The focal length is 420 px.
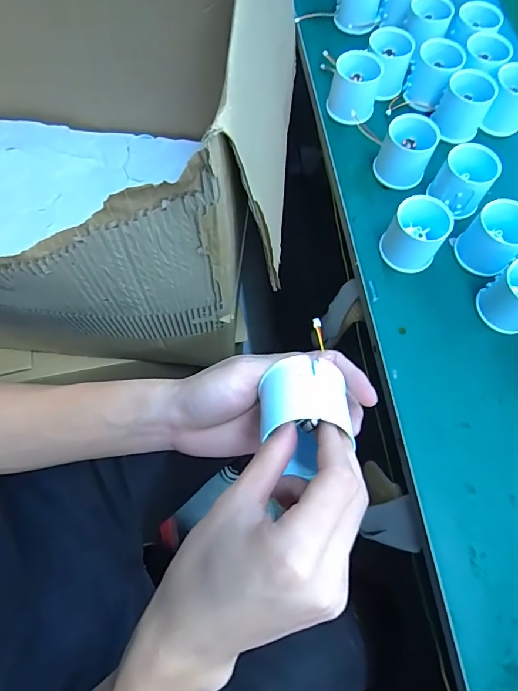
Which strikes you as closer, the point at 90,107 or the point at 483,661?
the point at 483,661

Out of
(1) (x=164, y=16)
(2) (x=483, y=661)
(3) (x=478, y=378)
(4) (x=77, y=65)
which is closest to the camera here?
(2) (x=483, y=661)

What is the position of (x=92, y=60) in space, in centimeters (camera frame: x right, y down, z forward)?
(-25.9, -44.4, 65.9)

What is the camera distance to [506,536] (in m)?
0.338

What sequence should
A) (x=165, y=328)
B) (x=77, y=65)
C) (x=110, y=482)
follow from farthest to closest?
(x=77, y=65) > (x=165, y=328) > (x=110, y=482)

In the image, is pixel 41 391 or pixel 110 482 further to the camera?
pixel 110 482

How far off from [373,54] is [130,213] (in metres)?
0.350

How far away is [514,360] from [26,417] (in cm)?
42.0

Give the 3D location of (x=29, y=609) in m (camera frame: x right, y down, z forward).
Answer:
(-0.166, 0.190, 0.303)

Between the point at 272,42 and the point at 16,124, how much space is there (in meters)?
0.539

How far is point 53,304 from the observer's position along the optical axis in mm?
451

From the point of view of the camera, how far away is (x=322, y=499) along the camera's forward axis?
0.184 m

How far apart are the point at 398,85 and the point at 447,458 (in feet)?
1.396

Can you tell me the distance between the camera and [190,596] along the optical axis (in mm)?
192

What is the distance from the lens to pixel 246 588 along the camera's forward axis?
0.583ft

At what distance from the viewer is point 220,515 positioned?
0.208 m

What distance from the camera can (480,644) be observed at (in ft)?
1.020

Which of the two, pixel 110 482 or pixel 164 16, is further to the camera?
pixel 164 16

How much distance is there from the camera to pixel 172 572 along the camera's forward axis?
20.6 cm

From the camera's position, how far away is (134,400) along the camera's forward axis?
300 mm

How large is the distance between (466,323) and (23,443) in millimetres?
400

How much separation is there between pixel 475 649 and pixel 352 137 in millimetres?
505

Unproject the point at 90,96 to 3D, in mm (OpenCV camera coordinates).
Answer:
(-285, -420, 714)
